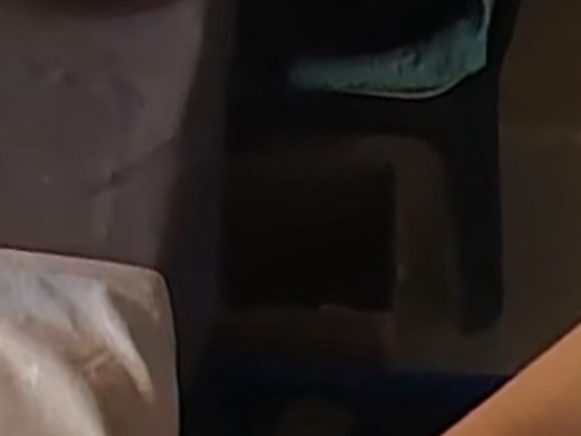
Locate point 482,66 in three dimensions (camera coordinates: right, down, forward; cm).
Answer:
(19.3, -15.2, 104.5)

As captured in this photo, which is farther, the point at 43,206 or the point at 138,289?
the point at 43,206

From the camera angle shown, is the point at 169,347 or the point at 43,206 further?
the point at 43,206

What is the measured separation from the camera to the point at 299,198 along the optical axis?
104.8cm

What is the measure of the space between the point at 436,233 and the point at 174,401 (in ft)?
2.168

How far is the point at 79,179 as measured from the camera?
62.3 cm

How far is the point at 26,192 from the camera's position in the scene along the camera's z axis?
60.0 centimetres

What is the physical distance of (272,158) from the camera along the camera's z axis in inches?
40.71

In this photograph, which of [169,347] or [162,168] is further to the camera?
[162,168]

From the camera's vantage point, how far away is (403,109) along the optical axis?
106.7cm

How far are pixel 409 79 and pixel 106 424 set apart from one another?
2.190ft

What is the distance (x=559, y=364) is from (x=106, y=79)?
17.74 inches

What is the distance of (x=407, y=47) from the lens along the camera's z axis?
1.068 m

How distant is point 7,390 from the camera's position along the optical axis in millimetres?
478

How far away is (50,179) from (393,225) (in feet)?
1.798

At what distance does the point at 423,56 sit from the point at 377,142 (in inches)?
3.88

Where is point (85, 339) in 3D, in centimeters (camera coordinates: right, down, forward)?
(-10.3, 6.1, 50.7)

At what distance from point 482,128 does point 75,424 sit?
2.334 feet

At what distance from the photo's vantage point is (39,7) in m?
0.780

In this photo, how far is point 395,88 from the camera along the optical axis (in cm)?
106.2

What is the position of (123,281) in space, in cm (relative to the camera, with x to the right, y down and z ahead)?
(-8.7, 3.3, 53.0)
